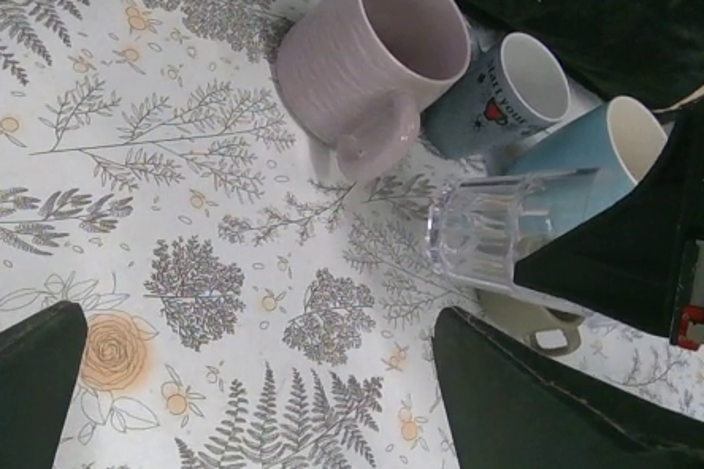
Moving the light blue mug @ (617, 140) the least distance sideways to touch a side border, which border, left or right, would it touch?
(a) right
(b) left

a

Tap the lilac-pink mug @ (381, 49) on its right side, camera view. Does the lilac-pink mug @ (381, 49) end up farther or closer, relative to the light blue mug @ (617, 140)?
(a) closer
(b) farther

b

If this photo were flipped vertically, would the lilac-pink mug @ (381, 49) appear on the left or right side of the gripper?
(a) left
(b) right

b

